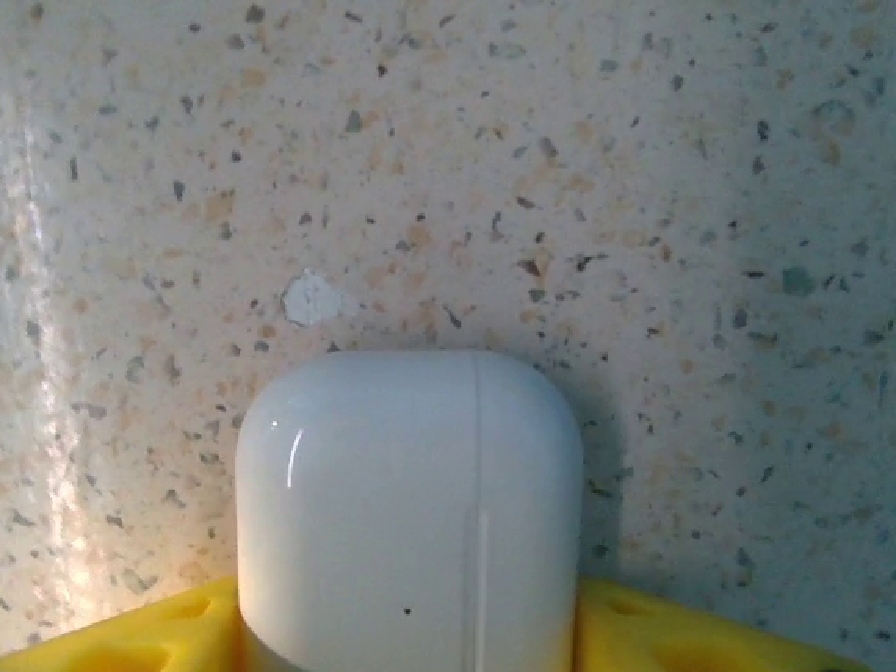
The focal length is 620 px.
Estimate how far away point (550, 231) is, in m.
0.088
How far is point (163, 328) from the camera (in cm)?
8.9
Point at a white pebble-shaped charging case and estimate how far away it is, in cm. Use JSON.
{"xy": [411, 481], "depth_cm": 7.3}
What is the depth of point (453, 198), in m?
0.088
